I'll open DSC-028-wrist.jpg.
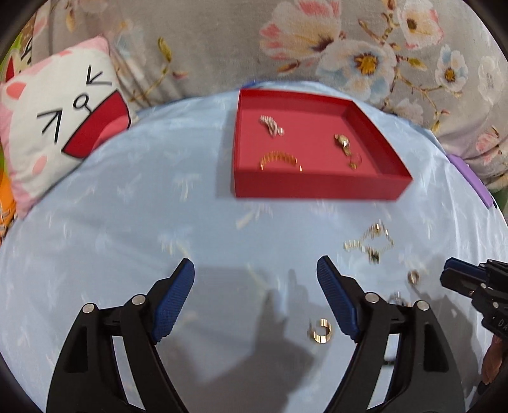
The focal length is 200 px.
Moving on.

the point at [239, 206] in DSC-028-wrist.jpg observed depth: 21.9 centimeters
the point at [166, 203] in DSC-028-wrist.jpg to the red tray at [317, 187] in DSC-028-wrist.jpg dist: 17.9 centimeters
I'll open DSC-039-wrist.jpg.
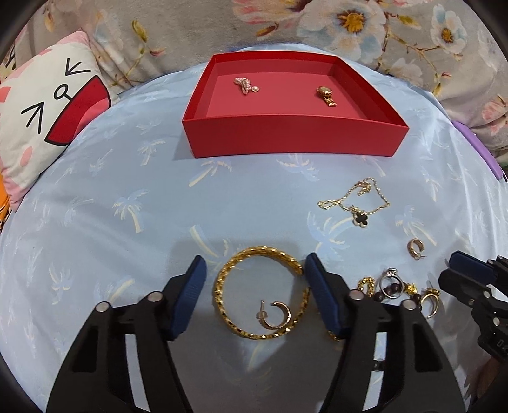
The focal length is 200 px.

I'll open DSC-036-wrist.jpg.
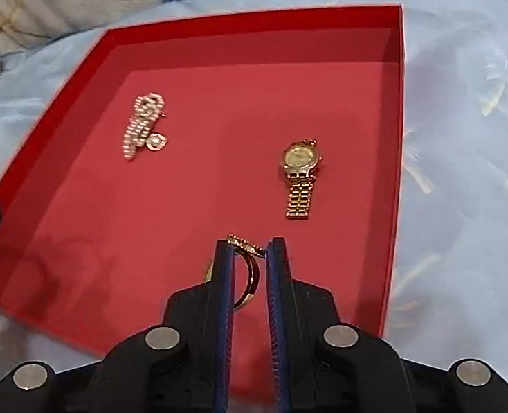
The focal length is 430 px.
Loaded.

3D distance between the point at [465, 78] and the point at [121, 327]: 26.1 centimeters
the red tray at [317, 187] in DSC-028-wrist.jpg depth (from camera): 21.3 centimeters
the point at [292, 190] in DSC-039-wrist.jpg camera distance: 16.3 centimeters
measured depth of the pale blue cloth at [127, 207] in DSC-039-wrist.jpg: 15.6 centimeters
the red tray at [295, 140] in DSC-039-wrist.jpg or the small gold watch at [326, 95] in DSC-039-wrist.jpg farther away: the small gold watch
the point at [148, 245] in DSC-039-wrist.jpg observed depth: 13.2 centimeters
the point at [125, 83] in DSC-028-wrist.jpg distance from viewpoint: 36.5 centimeters
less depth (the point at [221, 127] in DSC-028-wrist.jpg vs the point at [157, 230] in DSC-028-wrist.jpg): the point at [157, 230] in DSC-028-wrist.jpg
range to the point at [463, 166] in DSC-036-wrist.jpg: 23.0 centimeters
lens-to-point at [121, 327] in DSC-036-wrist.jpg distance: 22.4 centimeters
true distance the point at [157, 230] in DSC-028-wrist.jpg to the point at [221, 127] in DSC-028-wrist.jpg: 23.1 centimeters
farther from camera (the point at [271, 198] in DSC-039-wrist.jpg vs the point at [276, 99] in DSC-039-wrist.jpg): the point at [276, 99] in DSC-039-wrist.jpg
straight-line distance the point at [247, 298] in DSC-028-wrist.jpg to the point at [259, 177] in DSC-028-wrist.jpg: 11.8 centimeters
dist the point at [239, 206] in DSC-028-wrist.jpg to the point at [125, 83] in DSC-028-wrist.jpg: 49.5 centimeters
